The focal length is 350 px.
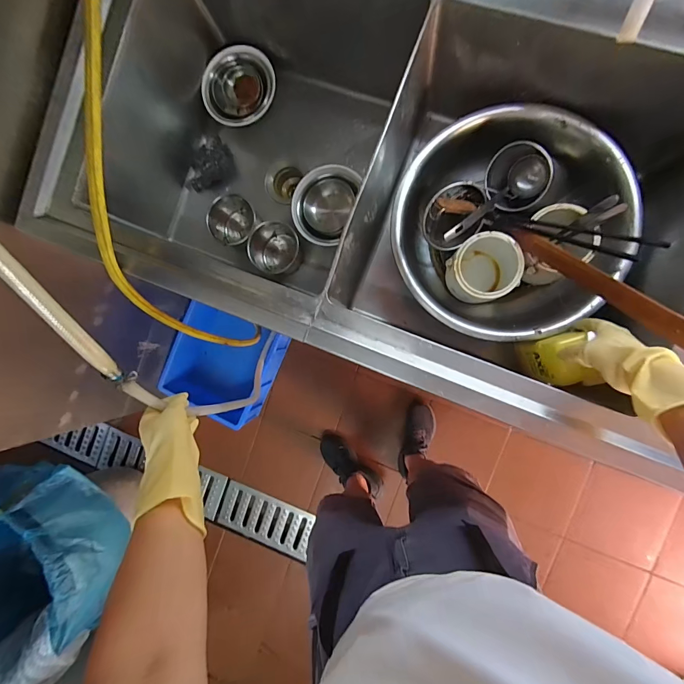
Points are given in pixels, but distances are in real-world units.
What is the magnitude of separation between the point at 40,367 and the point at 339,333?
31.56 inches

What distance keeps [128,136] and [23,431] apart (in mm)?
761

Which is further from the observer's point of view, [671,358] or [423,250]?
[423,250]

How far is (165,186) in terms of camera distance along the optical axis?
36.14 inches

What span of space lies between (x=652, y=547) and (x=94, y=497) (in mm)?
1992

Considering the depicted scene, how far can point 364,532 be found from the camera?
66.3 centimetres

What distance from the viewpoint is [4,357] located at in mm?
783

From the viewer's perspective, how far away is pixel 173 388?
1360mm

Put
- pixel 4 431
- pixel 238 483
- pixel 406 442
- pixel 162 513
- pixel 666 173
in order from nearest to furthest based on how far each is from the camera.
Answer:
pixel 162 513
pixel 666 173
pixel 4 431
pixel 406 442
pixel 238 483

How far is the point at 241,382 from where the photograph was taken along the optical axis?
5.342ft

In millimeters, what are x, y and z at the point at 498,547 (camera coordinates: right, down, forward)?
(246, 322, 551)

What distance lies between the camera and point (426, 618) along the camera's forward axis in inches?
12.11

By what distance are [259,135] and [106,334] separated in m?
0.690

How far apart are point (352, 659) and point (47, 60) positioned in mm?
1023

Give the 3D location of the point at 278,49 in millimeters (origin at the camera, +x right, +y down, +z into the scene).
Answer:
(-145, -667, 799)

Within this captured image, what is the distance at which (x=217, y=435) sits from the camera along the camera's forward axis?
1489 mm

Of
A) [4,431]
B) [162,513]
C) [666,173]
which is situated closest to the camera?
[162,513]

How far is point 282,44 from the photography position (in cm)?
79.0

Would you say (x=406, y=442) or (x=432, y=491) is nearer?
(x=432, y=491)

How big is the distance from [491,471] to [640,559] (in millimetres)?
621

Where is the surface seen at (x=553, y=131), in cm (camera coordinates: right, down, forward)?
(39.8, -39.6, 66.0)

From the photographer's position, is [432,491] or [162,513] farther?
[432,491]

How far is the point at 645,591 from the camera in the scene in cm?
129.3
